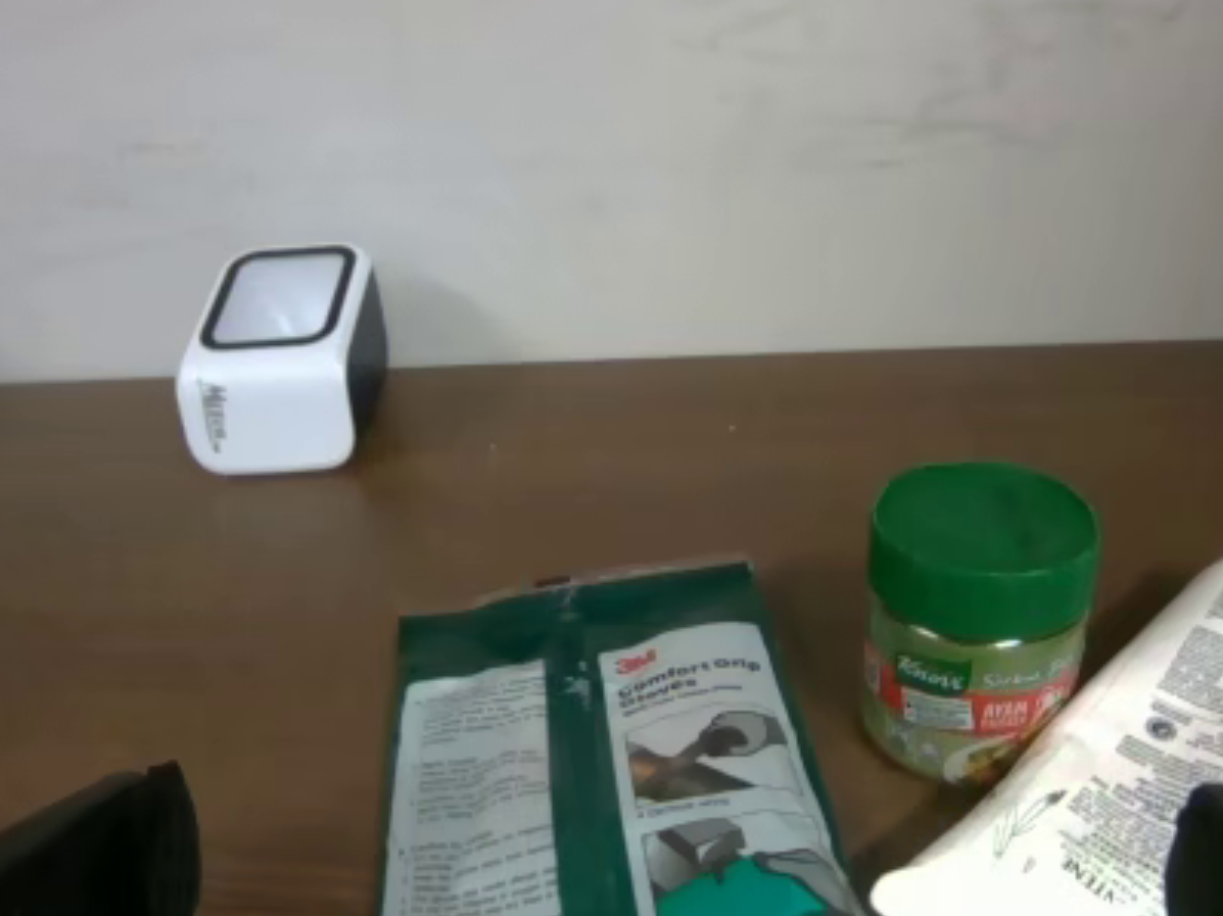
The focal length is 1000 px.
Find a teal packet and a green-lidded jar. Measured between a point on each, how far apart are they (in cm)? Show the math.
Teal packet: at (617, 889), depth ≈ 26.9 cm
Green-lidded jar: at (985, 531), depth ≈ 28.8 cm
Offset in the image plane ≈ 14.3 cm
Depth offset = 28.8 − 26.9 = 1.9 cm
Total distance = √(offset in the image plane² + depth offset²) = √(14.3² + 1.9²) = 14.4 cm
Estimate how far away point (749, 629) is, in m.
0.36
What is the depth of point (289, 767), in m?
0.34
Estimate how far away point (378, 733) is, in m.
0.35
